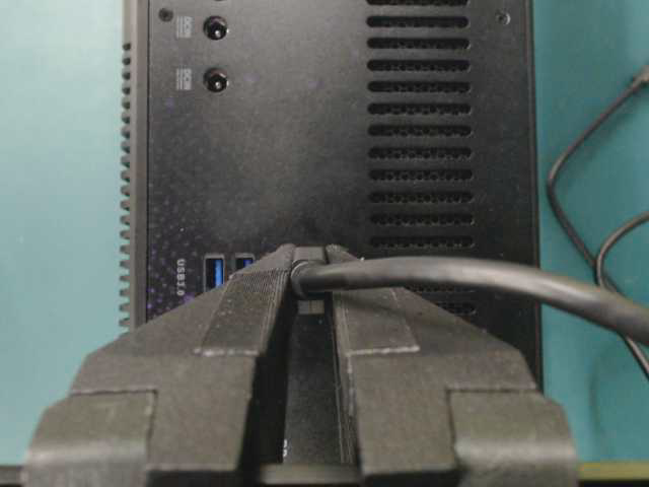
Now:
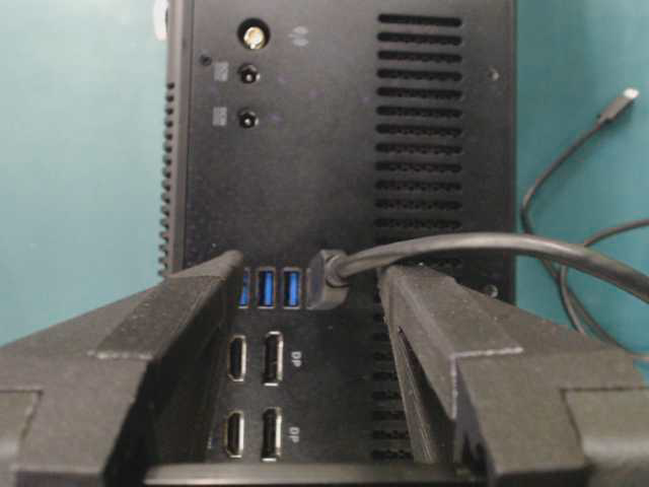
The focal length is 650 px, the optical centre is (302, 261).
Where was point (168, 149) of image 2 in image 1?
[126, 120]
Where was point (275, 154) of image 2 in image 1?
[249, 122]
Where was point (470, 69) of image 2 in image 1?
[476, 12]
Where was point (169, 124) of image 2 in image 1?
[127, 90]
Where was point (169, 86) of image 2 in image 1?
[126, 47]
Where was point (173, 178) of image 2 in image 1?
[133, 152]
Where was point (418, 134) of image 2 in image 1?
[418, 92]
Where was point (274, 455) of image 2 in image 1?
hidden
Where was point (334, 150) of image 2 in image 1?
[318, 114]
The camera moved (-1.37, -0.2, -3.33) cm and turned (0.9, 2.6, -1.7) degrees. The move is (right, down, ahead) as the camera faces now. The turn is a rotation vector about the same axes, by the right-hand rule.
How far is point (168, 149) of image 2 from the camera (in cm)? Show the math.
Match in image 1: (126, 120)
Lens distortion: small
Without the rotation = (126, 120) rotated by (-0.9, -2.6, 1.7) degrees = (99, 123)
Parallax in x = 99 - 168 = -69 px
Pixels from centre = 99 - 302 = -203 px
Depth = (focal length * move right - pixels from centre * move ahead) / parallax = (650 * (-1.37) - (-203) * (-3.33)) / (-69) = (-890.5 - 675.99) / (-69) = -1566.49 / (-69) = 22.7 cm
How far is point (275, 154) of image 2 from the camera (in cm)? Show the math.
Match in image 1: (249, 122)
Lens distortion: small
Without the rotation = (249, 122) rotated by (-0.9, -2.6, 1.7) degrees = (223, 130)
Parallax in x = 223 - 275 = -52 px
Pixels from centre = 223 - 302 = -79 px
Depth = (focal length * move right - pixels from centre * move ahead) / parallax = (650 * (-1.37) - (-79) * (-3.33)) / (-52) = (-890.5 - 263.07) / (-52) = -1153.57 / (-52) = 22.2 cm
